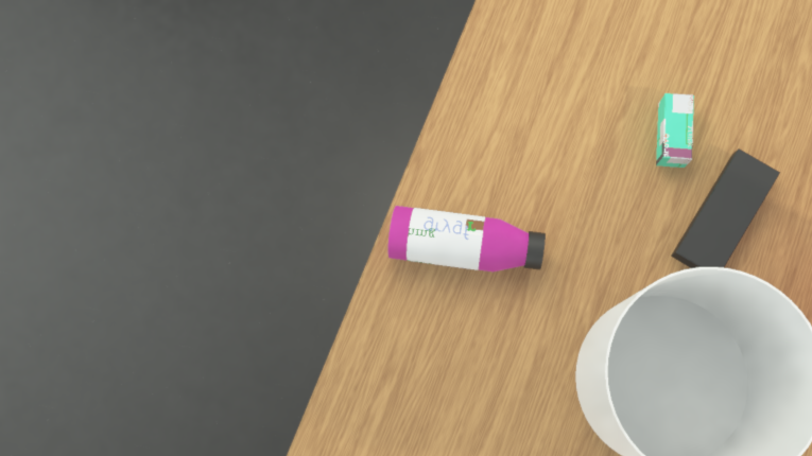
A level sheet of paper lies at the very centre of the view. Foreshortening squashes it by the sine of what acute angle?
about 77 degrees
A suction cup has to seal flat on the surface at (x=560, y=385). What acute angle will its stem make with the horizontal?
about 90 degrees
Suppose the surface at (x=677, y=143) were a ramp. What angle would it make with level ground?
about 0 degrees
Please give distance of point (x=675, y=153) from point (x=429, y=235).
about 212 millimeters
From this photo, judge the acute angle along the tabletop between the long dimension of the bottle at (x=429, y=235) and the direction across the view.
about 9 degrees
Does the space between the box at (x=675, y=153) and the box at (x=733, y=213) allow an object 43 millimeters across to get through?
no
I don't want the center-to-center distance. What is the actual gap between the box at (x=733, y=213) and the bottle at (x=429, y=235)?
about 106 millimeters
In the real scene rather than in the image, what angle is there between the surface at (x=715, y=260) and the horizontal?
about 0 degrees
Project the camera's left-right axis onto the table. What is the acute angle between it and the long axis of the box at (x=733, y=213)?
about 57 degrees
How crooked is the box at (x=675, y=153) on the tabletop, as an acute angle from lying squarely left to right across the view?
about 84 degrees
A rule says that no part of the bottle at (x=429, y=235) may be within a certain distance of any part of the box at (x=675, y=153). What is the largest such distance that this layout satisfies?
about 115 millimeters
